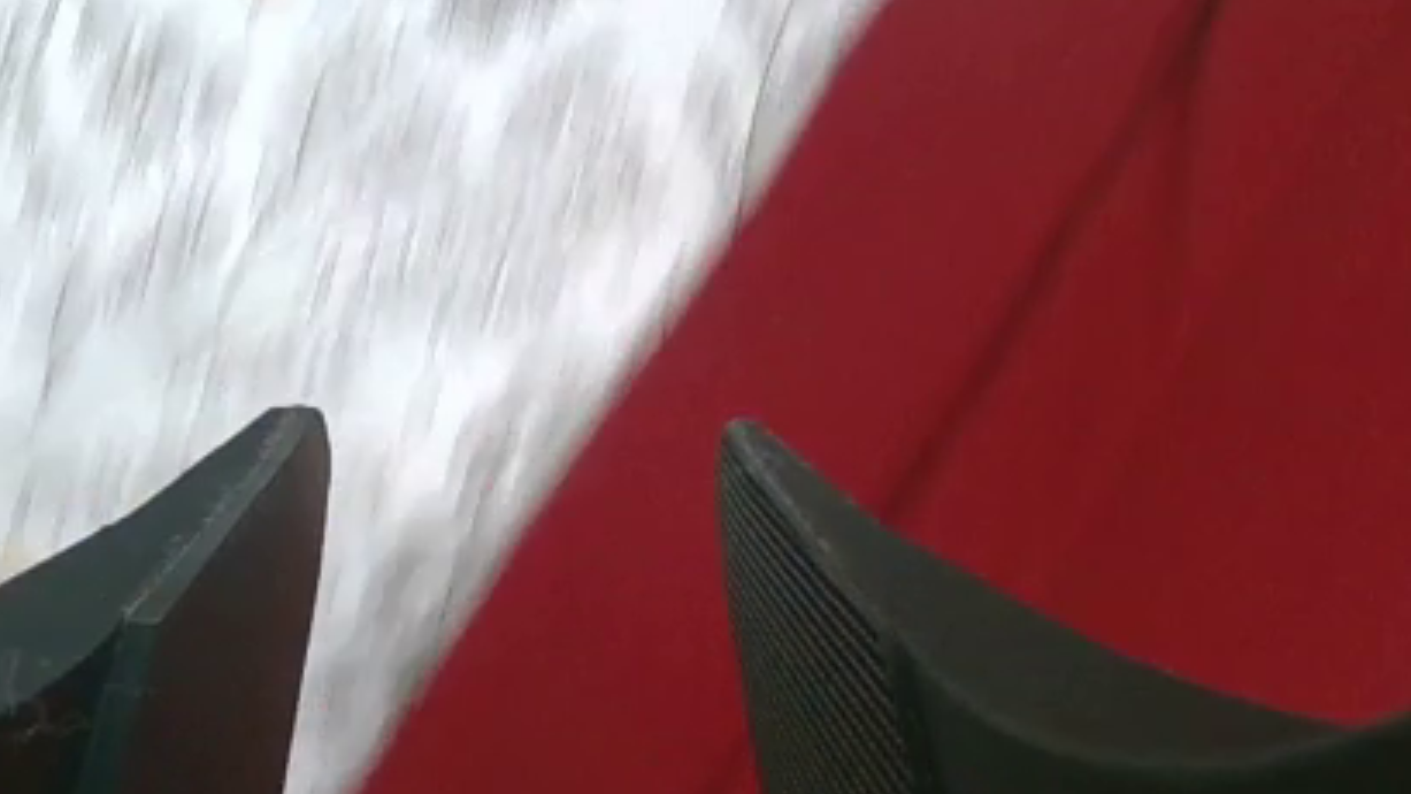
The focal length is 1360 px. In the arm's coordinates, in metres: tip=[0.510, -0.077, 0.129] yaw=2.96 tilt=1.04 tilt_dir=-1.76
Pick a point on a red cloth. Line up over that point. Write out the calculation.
Red cloth: at (1195, 260)
Going straight down, the gripper lands at: (502, 472)
Offset right in the image ≈ 0.136 m
Offset up in the image ≈ 0.042 m
Image right, in the arm's axes = (cos(yaw), sin(yaw)) = (cos(2.96), sin(2.96)) = (-0.984, 0.181)
Image up, in the arm's axes = (-sin(yaw), cos(yaw)) = (-0.181, -0.984)
Move = offset right · image right + offset up · image up = 0.136 · (-0.984, 0.181) + 0.042 · (-0.181, -0.984) = (-0.141, -0.017) m
Goal = tip + move = (0.510, -0.077) + (-0.141, -0.017) = (0.369, -0.094) m
Length of the move = √((-0.141)² + (-0.017)²) = 0.142 m
Lined up already (within 0.02 m)? 0.142 ≥ 0.02, so no
